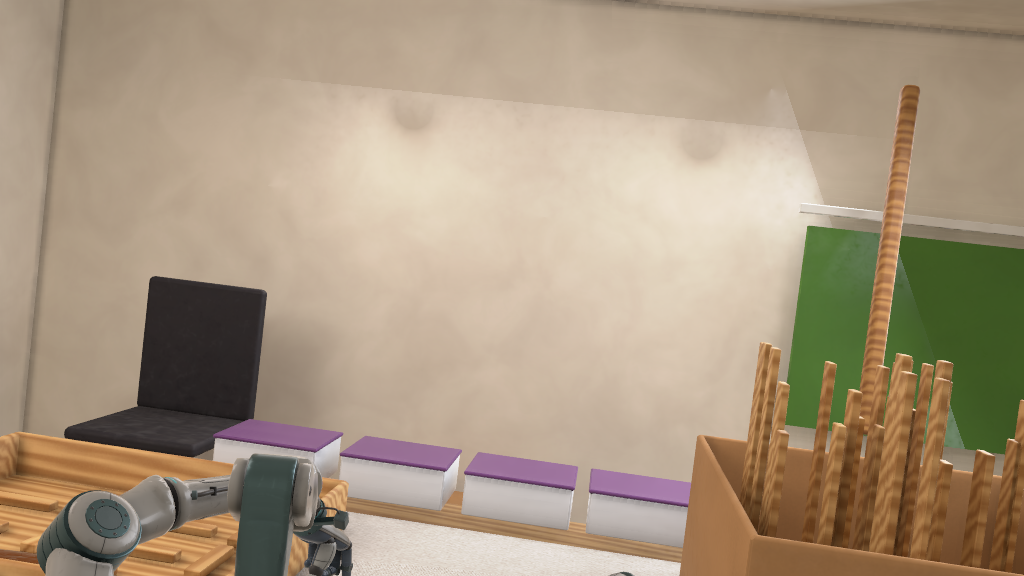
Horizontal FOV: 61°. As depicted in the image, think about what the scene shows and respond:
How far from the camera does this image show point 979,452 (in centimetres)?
155.8

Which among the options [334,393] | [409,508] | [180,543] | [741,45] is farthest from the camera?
[334,393]

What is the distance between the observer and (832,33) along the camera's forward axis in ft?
12.235

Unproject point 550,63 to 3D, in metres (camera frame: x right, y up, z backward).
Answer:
(0.172, 1.004, -3.868)

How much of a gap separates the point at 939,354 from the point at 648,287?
48.38 inches

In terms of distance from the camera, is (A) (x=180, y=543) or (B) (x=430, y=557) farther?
(B) (x=430, y=557)

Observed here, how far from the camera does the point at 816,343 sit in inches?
143.79

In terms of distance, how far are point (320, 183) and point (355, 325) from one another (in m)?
0.676

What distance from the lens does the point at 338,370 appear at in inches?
158.01

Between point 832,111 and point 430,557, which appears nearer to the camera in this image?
point 430,557

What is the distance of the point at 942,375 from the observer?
4.964 feet

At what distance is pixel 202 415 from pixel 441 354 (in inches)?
41.53

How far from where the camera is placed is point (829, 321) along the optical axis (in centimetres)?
364.4

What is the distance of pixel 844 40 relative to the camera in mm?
3724

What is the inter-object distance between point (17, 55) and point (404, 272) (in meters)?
1.966

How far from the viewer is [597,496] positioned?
2511 mm

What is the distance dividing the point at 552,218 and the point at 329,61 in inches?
49.60

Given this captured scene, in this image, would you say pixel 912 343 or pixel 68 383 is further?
pixel 68 383

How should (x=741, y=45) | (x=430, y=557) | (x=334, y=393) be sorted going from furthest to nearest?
(x=334, y=393) → (x=741, y=45) → (x=430, y=557)

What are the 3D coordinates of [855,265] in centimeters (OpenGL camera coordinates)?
(144.0, 9.4, -362.7)

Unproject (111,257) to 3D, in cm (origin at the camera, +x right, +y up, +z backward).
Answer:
(-191.0, 14.5, -412.5)

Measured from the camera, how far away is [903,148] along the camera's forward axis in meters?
2.916

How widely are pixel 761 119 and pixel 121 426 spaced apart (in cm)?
288.0
